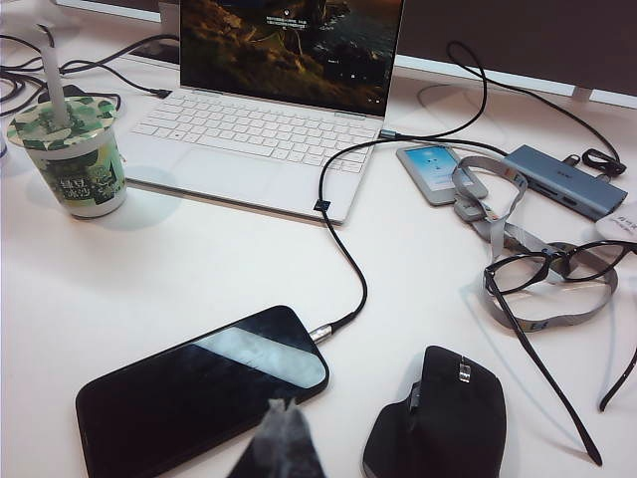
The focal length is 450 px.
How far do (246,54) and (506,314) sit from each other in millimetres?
478

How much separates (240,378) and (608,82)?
24.47 inches

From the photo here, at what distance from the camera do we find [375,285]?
400 millimetres

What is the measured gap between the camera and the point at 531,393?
32.8cm

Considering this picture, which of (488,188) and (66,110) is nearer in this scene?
(66,110)

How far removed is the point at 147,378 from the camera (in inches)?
12.65

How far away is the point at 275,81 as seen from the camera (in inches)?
24.31

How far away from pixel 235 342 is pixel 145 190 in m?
0.233

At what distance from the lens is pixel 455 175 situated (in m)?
0.496

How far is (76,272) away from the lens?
0.406 m

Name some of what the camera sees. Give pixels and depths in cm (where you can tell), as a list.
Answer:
- glasses (522, 273)
- charger plug (321, 333): 35.5 cm
- phone (202, 392): 31.5 cm

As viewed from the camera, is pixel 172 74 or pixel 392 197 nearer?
pixel 392 197

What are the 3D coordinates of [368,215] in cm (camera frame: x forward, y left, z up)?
(46.8, -4.6, 2.3)

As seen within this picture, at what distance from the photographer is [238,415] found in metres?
0.304

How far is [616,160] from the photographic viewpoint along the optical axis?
0.524 metres

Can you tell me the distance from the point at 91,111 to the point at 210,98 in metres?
0.227

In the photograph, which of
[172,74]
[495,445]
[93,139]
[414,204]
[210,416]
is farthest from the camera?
[172,74]

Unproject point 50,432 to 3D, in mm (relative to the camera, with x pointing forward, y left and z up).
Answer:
(303, 183, -131)
